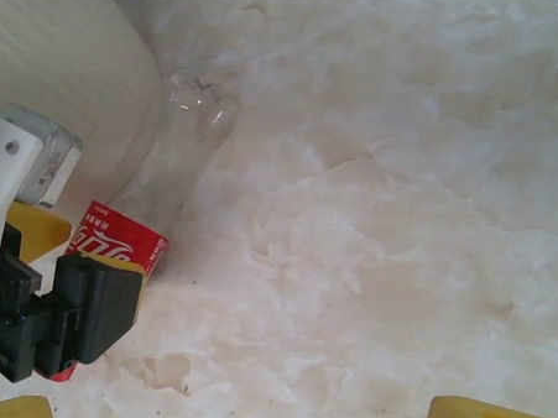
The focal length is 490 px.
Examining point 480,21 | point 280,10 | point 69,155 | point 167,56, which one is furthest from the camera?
point 167,56

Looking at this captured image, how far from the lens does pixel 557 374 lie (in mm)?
261

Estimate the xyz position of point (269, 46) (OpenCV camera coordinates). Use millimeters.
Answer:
(-9, -133, 408)

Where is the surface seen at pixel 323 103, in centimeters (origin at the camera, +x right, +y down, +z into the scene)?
(3.2, -7.8, 37.1)

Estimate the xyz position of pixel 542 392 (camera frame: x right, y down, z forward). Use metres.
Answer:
(0.138, 0.096, 0.260)

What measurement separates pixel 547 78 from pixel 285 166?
0.175 metres

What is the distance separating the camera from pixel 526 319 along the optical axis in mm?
275

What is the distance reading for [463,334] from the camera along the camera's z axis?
11.12 inches

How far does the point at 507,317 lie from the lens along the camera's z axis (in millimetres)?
278

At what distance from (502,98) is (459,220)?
8.6cm

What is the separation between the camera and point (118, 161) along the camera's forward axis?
1.246 ft

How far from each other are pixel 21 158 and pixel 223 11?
289 millimetres

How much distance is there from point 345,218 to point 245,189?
0.081 metres

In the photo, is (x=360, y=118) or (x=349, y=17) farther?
(x=349, y=17)

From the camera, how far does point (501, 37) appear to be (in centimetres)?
34.1

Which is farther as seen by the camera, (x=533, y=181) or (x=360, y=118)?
(x=360, y=118)

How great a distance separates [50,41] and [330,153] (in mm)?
196

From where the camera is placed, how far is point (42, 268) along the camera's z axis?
0.408 m

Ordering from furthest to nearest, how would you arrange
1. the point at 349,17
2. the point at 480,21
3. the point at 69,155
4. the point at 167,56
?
the point at 167,56
the point at 349,17
the point at 480,21
the point at 69,155

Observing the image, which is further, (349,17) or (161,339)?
(349,17)

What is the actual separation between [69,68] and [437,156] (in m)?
0.243

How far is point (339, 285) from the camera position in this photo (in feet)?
1.038

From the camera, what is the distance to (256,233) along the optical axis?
0.350 metres
